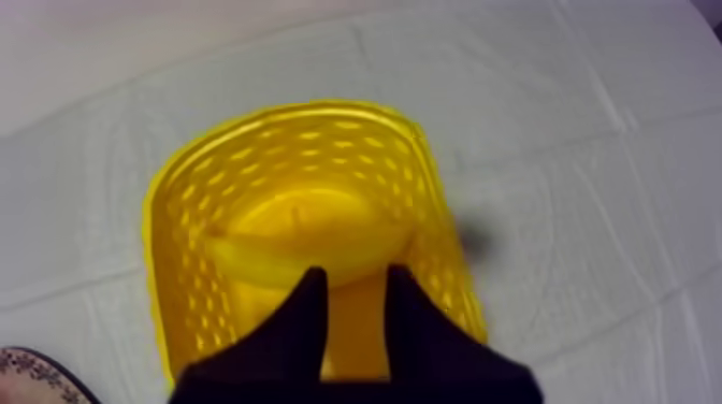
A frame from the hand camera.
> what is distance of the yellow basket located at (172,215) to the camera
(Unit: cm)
approx. 24.5 centimeters
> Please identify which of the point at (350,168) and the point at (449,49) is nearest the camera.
the point at (350,168)
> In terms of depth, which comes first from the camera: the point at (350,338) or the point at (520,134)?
the point at (350,338)
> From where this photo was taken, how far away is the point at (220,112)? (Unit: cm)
approx. 36.7 centimeters
